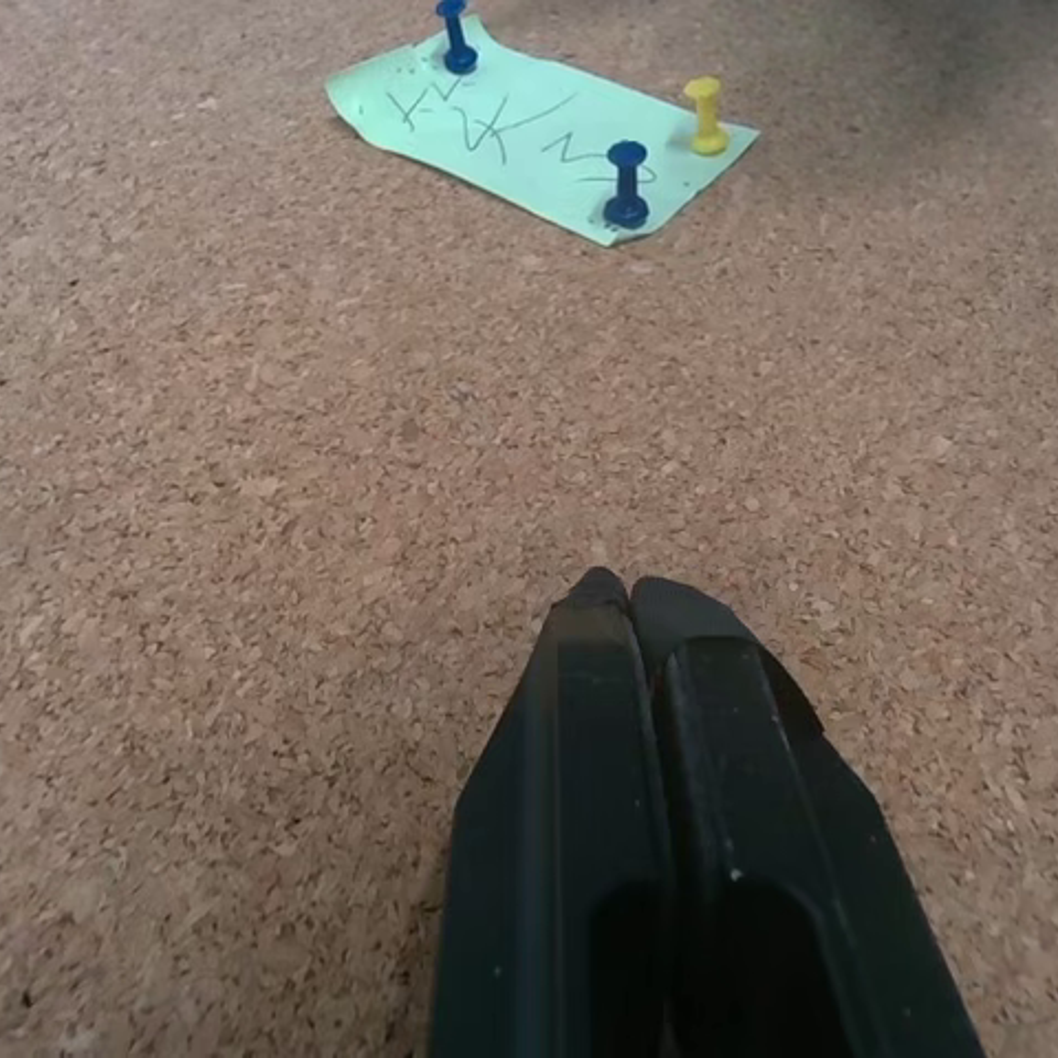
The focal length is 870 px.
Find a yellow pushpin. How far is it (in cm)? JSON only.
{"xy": [702, 89], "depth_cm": 15.9}
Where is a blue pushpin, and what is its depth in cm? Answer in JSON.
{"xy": [629, 210], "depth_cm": 15.1}
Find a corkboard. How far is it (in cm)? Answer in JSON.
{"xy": [252, 424], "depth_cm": 12.2}
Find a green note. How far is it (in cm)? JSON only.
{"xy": [525, 126], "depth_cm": 17.0}
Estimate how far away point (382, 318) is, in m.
0.136
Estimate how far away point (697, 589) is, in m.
0.107
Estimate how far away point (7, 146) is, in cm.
16.1
